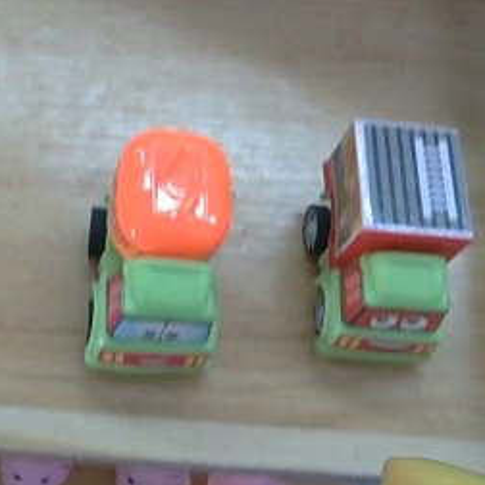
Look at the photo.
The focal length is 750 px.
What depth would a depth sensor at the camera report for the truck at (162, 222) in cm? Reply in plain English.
Depth: 16.0 cm.
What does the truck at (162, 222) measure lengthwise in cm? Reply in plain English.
5.7 cm end to end.
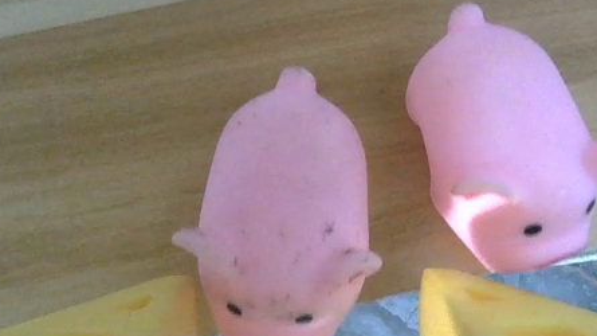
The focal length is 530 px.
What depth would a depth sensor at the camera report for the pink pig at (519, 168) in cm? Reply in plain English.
Depth: 8.6 cm.
